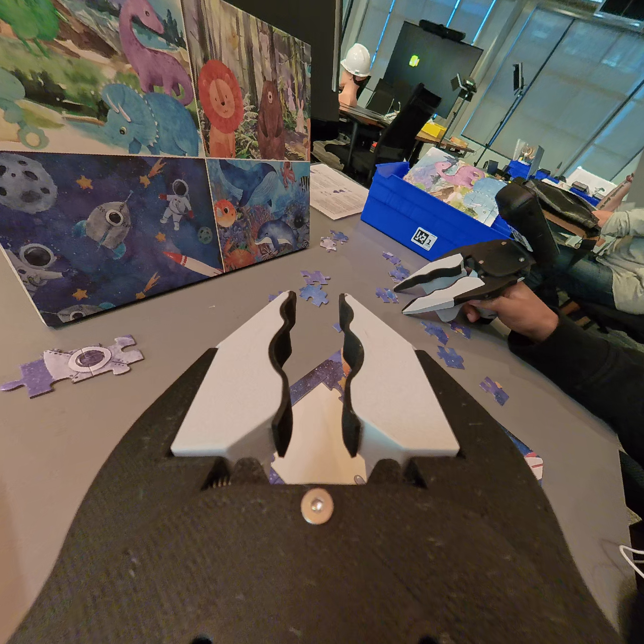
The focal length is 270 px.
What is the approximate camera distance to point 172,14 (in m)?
0.196

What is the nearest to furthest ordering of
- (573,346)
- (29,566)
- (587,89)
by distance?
1. (29,566)
2. (573,346)
3. (587,89)

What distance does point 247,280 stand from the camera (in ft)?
1.021

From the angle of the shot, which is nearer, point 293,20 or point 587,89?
point 293,20

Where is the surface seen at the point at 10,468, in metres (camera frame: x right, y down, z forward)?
(-0.163, 0.077, 0.142)

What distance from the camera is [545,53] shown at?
4407 millimetres

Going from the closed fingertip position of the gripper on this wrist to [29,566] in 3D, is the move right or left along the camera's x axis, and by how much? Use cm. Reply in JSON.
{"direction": "left", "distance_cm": 13.2}

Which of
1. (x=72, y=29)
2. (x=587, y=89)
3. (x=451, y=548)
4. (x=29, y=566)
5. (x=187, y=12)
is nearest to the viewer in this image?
(x=451, y=548)

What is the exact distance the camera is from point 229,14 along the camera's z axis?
225 millimetres

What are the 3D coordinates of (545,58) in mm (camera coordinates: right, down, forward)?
(3665, -4320, 4430)

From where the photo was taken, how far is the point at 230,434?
0.066 meters

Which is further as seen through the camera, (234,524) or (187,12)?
(187,12)

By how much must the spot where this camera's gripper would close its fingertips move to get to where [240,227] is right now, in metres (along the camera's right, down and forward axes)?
(-0.090, -0.091, 0.147)

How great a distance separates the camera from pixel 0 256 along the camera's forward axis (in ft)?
0.738

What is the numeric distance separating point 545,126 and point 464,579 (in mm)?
7015

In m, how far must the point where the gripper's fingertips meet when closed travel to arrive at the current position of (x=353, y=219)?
0.453

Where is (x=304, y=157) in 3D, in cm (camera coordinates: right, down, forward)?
(-2.2, -20.7, 34.1)

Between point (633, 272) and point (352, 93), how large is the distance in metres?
2.421

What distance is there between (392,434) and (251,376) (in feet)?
0.143

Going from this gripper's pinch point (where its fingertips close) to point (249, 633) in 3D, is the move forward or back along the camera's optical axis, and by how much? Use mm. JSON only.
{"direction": "back", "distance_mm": 115}

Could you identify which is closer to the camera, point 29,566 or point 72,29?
point 29,566

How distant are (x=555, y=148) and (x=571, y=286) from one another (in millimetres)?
5084

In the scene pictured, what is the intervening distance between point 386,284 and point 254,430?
1.228 ft

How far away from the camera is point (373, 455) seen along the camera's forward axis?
72mm

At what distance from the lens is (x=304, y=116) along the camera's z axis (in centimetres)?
31.9

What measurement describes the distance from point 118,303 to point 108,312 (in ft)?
0.035

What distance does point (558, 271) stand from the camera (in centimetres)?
146.2
